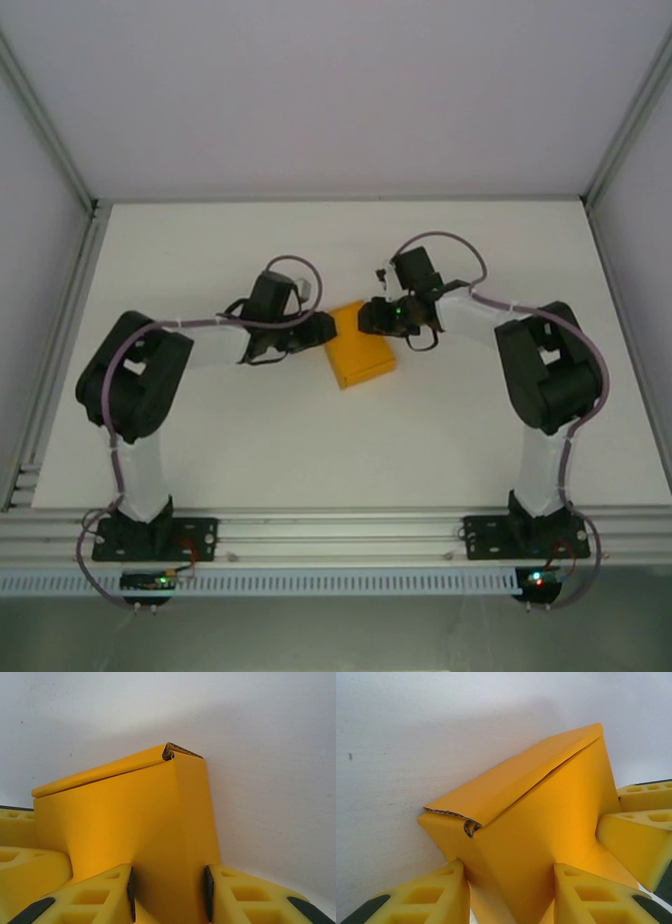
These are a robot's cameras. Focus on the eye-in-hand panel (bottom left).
**Question:** Answer this for the image: the point at [169, 693] closer to the camera than the box @ [130, 824]?
A. Yes
B. No
**Answer:** B

**Question:** Distance of the point at [86, 785] from camera < 5.4 centimeters?
A. No
B. Yes
**Answer:** A

**Question:** What is the true 3D distance from the point at [62, 883] to the box @ [130, 824]?
A. 10 centimeters
B. 7 centimeters
**Answer:** B

